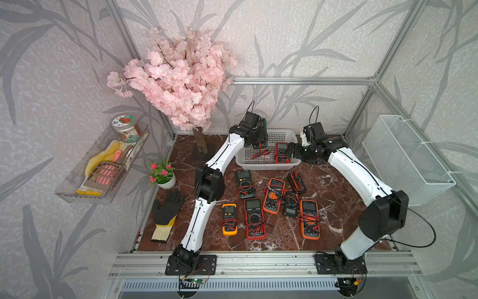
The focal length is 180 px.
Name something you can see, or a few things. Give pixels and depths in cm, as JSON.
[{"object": "orange Victor multimeter", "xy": [275, 188], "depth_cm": 91.6}, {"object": "large red Aneng multimeter", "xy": [256, 227], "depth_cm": 81.0}, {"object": "yellow Aneng multimeter", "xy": [229, 220], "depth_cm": 82.7}, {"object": "aluminium front rail", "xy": [377, 264], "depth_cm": 76.8}, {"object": "jar with strawberry lid", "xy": [125, 125], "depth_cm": 70.3}, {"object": "orange multimeter", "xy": [309, 218], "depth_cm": 83.6}]
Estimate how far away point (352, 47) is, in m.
0.864
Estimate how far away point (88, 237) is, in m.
0.644
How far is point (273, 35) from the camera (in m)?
0.823
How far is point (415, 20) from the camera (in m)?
0.743
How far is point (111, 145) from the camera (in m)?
0.703
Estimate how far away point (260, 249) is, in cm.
79.2
